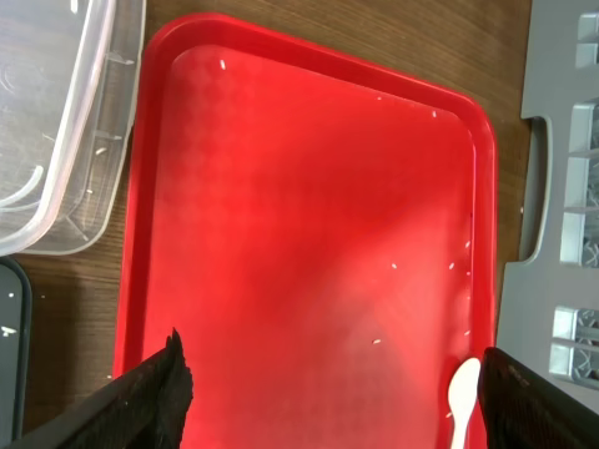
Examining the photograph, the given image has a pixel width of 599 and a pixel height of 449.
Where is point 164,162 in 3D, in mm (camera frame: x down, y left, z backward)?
(-38, 82, -255)

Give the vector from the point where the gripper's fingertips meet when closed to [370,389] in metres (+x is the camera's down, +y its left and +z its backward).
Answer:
(0.092, -0.047, -0.210)

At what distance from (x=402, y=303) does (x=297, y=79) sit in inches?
7.55

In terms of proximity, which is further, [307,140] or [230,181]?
[307,140]

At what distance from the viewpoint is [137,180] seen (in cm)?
24.0

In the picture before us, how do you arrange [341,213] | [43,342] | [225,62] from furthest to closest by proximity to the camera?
[341,213], [225,62], [43,342]

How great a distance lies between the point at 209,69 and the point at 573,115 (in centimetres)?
32.3

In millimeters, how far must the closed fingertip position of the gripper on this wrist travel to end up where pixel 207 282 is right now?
179

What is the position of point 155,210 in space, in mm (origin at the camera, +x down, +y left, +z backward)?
(-9, 86, -251)

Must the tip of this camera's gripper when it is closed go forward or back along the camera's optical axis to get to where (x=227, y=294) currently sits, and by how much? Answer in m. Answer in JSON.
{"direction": "forward", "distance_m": 0.171}

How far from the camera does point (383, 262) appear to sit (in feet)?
1.04

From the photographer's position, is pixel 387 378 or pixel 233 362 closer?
pixel 233 362

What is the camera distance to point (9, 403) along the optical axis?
21.7 cm

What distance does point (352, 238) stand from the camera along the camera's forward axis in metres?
0.31

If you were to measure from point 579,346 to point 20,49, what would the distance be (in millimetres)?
429

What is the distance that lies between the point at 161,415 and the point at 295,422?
8.56 inches

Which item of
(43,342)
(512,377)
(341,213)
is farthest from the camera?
(341,213)

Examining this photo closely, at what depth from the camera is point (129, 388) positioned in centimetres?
7.4

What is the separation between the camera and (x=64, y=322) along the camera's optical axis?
0.23m

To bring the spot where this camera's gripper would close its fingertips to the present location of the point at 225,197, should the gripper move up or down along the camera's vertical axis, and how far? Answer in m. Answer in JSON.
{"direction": "up", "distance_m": 0.051}

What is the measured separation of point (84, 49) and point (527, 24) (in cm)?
42.4

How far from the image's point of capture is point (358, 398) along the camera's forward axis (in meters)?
0.30

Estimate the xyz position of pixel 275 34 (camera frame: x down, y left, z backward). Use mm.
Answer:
(-130, 16, -279)

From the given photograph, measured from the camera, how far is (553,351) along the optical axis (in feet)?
1.07

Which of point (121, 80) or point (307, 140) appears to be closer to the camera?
point (121, 80)

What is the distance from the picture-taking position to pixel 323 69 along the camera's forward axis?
302mm

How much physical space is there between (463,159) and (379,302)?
0.516 feet
